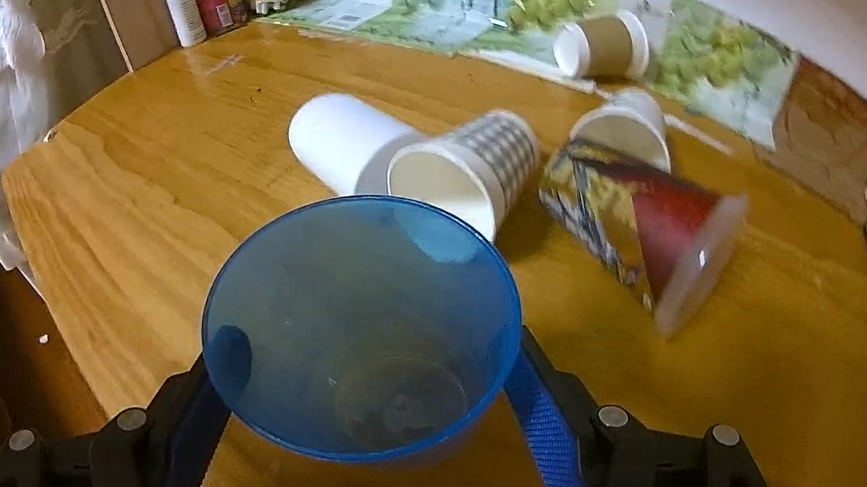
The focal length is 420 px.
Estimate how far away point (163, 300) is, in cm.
24.8
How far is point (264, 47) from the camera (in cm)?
49.6
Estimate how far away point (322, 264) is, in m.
0.12
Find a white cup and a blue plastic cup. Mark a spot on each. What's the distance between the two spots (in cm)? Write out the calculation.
White cup: at (339, 137), depth ≈ 25.7 cm
Blue plastic cup: at (361, 331), depth ≈ 13.7 cm
Gap across the image ≈ 8.9 cm
Depth gap = 25.7 - 13.7 = 12.0 cm
Distance = sqrt(gap across the image^2 + depth gap^2) = sqrt(8.9^2 + 12.0^2) = 14.9 cm
